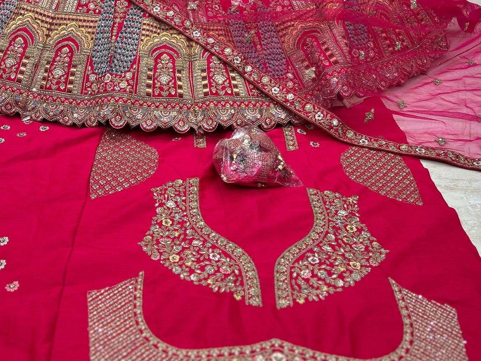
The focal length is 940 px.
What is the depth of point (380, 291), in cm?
177.4
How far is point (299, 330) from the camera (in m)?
1.701
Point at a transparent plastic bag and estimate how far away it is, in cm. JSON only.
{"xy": [252, 161], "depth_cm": 204.4}
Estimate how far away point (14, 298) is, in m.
1.758
